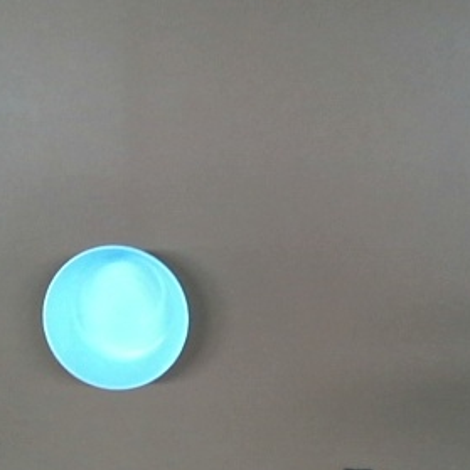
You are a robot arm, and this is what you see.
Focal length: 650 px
In the real world, how wide is the blue bowl near x=115, y=319?
=> 123 millimeters
Range to the blue bowl near x=115, y=319?
=> 576 millimeters
